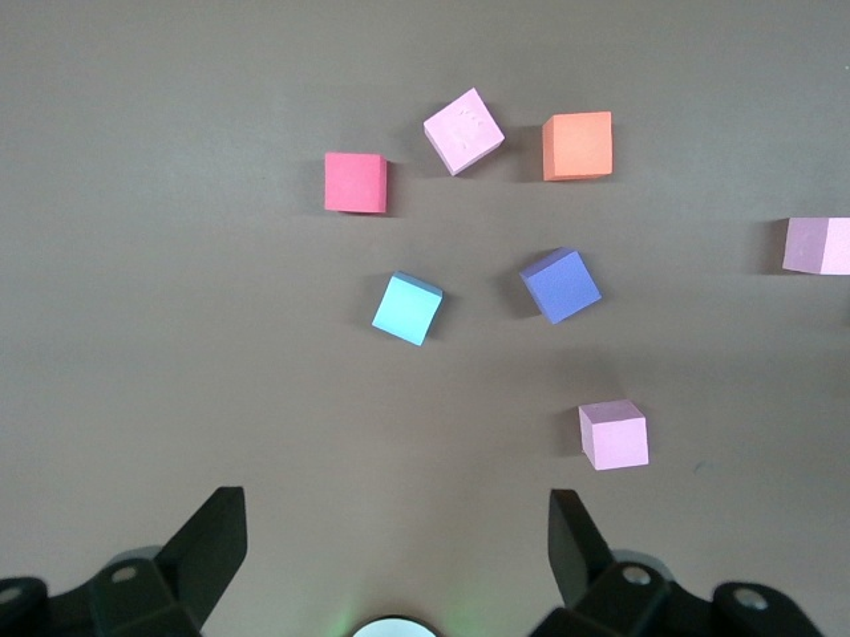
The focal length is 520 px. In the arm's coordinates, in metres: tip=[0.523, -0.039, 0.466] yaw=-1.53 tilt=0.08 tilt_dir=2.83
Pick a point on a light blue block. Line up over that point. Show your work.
Light blue block: pixel (408, 305)
Going straight down, the gripper lands at: (430, 320)
Offset right in the picture ≈ -0.023 m
Offset up in the picture ≈ 0.016 m
Picture right, in the arm's axes = (cos(yaw), sin(yaw)) = (cos(-1.53), sin(-1.53)) = (0.041, -0.999)
Picture up, in the arm's axes = (-sin(yaw), cos(yaw)) = (0.999, 0.041)
Move = offset right × picture right + offset up × picture up = -0.023 × (0.041, -0.999) + 0.016 × (0.999, 0.041) = (0.015, 0.024) m
Goal = tip + move = (0.523, -0.039) + (0.015, 0.024) = (0.538, -0.015) m
Length of the move = √(0.015² + 0.024²) = 0.028 m
Lined up already (within 0.02 m)? 0.028 ≥ 0.02, so no
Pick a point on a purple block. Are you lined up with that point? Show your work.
Purple block: pixel (559, 282)
Going straight down, the gripper lands at: (430, 320)
Offset right in the picture ≈ 0.142 m
Offset up in the picture ≈ 0.039 m
Picture right, in the arm's axes = (cos(yaw), sin(yaw)) = (cos(-1.53), sin(-1.53)) = (0.041, -0.999)
Picture up, in the arm's axes = (-sin(yaw), cos(yaw)) = (0.999, 0.041)
Move = offset right × picture right + offset up × picture up = 0.142 × (0.041, -0.999) + 0.039 × (0.999, 0.041) = (0.045, -0.140) m
Goal = tip + move = (0.523, -0.039) + (0.045, -0.140) = (0.568, -0.179) m
Length of the move = √(0.045² + (-0.140)²) = 0.147 m
Lined up (within 0.02 m)? 0.147 ≥ 0.02, so no
